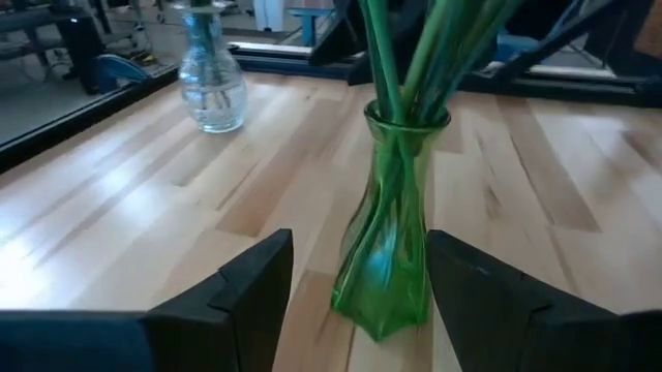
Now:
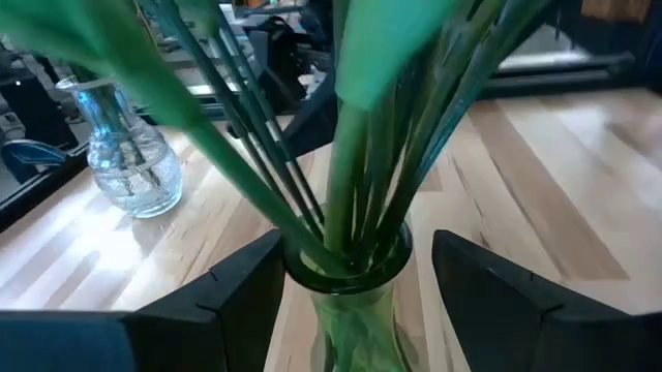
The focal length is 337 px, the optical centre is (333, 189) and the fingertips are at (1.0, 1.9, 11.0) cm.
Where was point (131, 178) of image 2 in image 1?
[208, 95]
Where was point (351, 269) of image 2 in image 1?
[408, 117]
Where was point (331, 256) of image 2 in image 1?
[401, 99]
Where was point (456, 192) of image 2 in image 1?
[475, 156]
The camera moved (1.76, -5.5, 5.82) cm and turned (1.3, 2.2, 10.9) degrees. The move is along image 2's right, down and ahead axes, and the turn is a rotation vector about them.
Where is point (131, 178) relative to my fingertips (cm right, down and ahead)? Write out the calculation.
Same point in image 1: (208, 95)
Lens distortion: small
Corrected for the turn = (208, 95) rotated by (-1.3, -2.2, -10.9) degrees = (179, 128)
Shift in y = 128 - 178 = -50 px
Pixels from centre = 128 - 189 = -61 px
Depth = (focal length * move down - pixels from centre * move ahead) / shift = (337 * (-5.5) - (-61) * 5.82) / (-50) = (-1853.5 - (-355.02)) / (-50) = -1498.48 / (-50) = 30.0 cm
Right of the camera = (x - centre x) * depth / focal length = (131 - 333) * 30.0 / 337 = -18.0 cm
Down from the camera = (y - centre y) * depth / focal length = (178 - 189) * 30.0 / 337 = -1.0 cm
Offset = (right, down, depth) - fingertips = (-18.0, -1.0, 30.0) - (1.0, 1.9, 11.0) = (-19.0, -2.9, 19.0) cm
Between the fingers? no
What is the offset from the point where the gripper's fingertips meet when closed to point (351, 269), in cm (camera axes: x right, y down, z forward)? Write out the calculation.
Same point in image 1: (408, 117)
Lens distortion: small
Corrected for the turn = (408, 117) rotated by (-1.3, -2.2, -10.9) degrees = (380, 114)
Shift in y = 114 - 269 = -155 px
Pixels from centre = 114 - 189 = -75 px
Depth = (focal length * move down - pixels from centre * move ahead) / shift = (337 * (-5.5) - (-75) * 5.82) / (-155) = (-1853.5 - (-436.5)) / (-155) = -1417 / (-155) = 9.1 cm
Right of the camera = (x - centre x) * depth / focal length = (351 - 333) * 9.1 / 337 = 0.5 cm
Down from the camera = (y - centre y) * depth / focal length = (269 - 189) * 9.1 / 337 = 2.2 cm
Offset = (right, down, depth) - fingertips = (0.5, 2.2, 9.1) - (1.0, 1.9, 11.0) = (-0.5, 0.3, -1.9) cm
Between the fingers? yes
